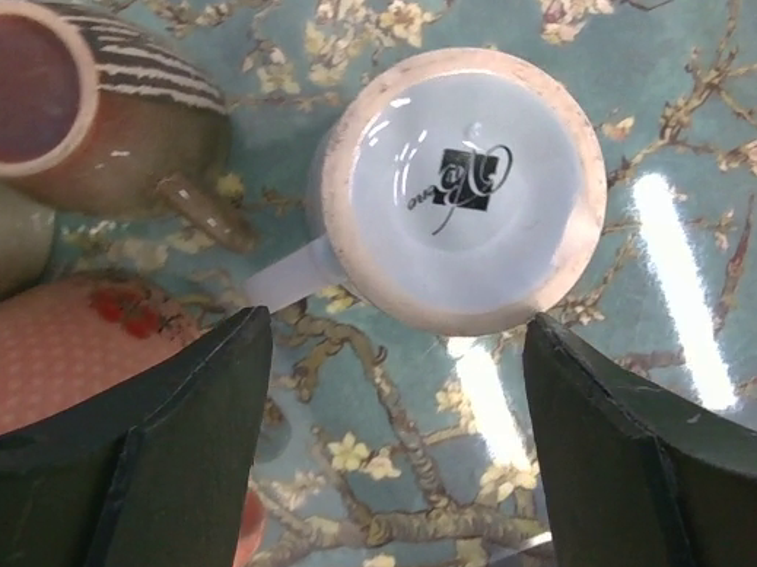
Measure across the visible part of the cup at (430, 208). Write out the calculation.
Actual size ≈ 6.1 cm
Edges: (413, 325), (454, 48)
Apparent size = sqrt((454 - 413)^2 + (325 - 48)^2) = 280 px
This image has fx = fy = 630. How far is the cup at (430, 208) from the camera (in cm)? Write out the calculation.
Distance = focal length * actual size / apparent size = 630 * 6.1 / 280 = 13.7 cm
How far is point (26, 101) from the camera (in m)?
0.15
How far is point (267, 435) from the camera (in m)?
0.24
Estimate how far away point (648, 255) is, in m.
0.25
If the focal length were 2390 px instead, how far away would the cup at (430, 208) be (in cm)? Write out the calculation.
Distance = focal length * actual size / apparent size = 2390 * 6.1 / 280 = 52.1 cm
